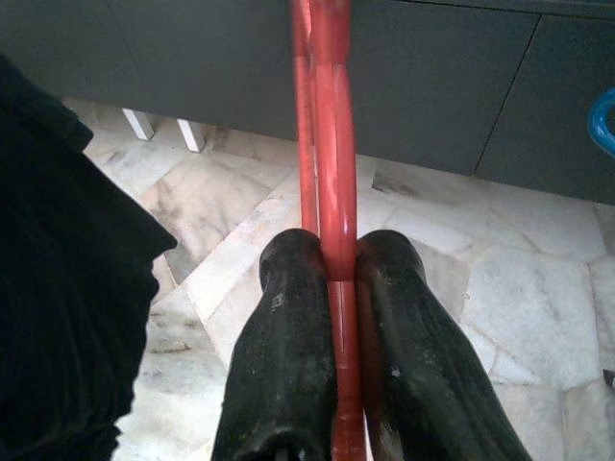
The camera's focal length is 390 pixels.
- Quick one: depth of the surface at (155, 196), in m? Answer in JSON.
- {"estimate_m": 1.096}
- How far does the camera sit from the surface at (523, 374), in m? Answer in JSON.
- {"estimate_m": 0.784}
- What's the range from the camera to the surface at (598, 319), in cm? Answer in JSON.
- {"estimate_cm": 83.9}
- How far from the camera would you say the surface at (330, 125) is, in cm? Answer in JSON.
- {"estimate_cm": 9.3}
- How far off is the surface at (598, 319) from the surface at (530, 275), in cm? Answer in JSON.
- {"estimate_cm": 15.5}
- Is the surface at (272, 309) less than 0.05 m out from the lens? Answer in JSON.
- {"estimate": false}
